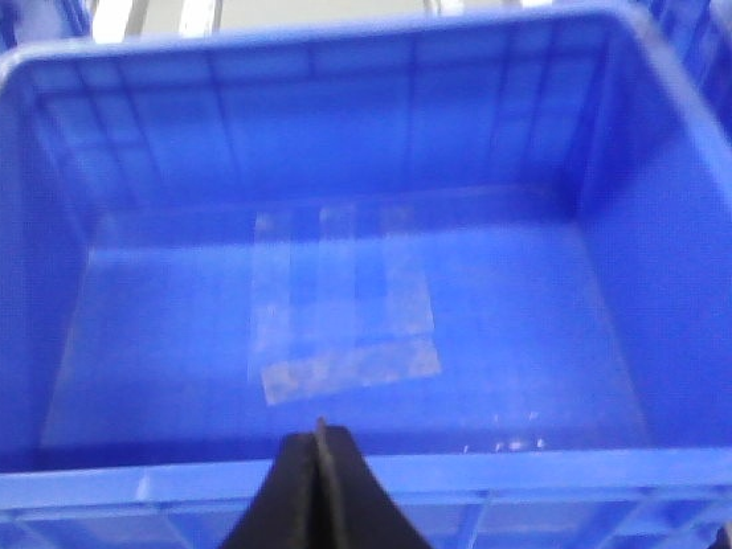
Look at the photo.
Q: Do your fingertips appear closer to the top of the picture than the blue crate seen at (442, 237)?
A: No.
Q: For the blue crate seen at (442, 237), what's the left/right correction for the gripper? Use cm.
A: 10.8 centimeters right or so.
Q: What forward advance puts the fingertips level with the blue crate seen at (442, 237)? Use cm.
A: 40.2 centimeters or so.
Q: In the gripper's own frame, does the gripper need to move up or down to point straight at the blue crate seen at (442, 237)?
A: Shift down.
